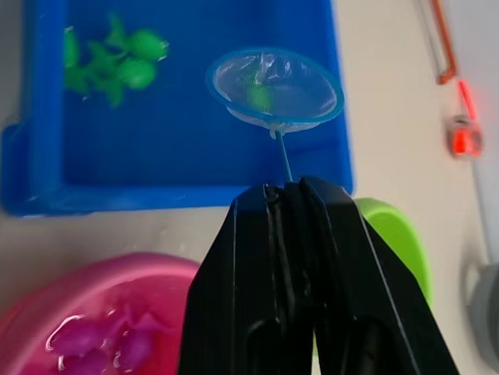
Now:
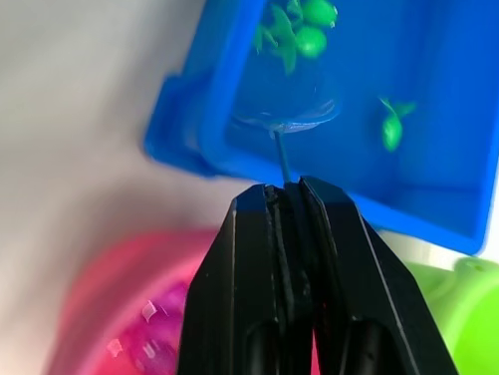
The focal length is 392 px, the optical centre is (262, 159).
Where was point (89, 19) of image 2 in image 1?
out of view
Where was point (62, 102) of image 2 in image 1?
out of view
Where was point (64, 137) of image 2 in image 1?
out of view
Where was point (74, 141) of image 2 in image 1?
out of view
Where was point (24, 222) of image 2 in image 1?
out of view
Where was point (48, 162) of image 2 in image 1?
out of view
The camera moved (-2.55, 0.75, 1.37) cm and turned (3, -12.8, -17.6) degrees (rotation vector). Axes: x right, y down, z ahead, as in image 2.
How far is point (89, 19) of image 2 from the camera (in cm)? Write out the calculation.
Match in image 1: out of view, so can't triangulate
Estimated depth ≈ 19.8 cm
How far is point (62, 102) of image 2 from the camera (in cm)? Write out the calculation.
Match in image 1: out of view, so can't triangulate
Estimated depth ≈ 19.2 cm
